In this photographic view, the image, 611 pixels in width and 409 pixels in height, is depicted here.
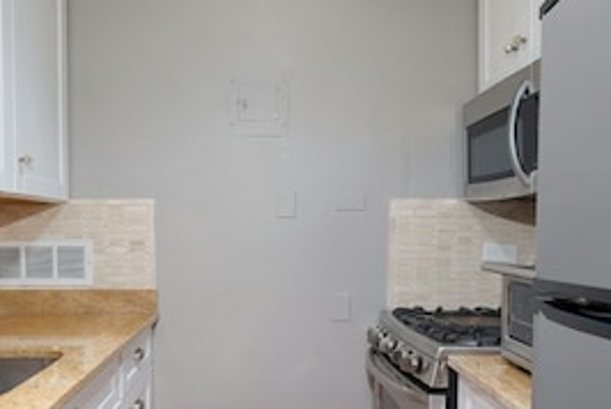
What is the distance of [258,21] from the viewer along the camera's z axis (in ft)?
9.00

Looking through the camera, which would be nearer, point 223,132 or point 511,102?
point 511,102

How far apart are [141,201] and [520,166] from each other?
1.47 meters

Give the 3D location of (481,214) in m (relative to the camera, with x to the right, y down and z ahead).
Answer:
(0.73, 0.07, 2.76)

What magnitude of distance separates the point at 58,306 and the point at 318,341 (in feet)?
3.69

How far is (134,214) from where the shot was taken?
8.49ft

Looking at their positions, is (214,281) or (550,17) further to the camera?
(214,281)

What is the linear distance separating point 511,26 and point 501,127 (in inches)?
15.8

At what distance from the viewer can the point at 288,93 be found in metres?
2.72

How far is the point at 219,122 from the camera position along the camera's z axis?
8.78 ft

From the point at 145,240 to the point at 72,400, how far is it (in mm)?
1356

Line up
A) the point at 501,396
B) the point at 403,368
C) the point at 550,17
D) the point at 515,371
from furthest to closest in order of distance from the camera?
the point at 403,368, the point at 515,371, the point at 501,396, the point at 550,17

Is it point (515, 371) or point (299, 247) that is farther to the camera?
point (299, 247)

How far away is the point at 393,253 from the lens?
8.82 feet

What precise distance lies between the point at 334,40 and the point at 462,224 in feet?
3.12

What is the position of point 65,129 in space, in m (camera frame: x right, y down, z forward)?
(-1.00, -0.30, 2.51)

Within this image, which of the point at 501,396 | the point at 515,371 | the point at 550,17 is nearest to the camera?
the point at 550,17

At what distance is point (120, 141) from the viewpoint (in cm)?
261

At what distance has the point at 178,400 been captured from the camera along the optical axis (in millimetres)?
2533

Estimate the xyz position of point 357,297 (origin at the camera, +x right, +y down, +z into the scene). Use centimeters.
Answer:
(21, 41, 266)

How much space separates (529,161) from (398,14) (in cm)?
107

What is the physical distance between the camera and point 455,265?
2.71 meters

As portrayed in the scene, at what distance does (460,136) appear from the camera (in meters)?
2.77
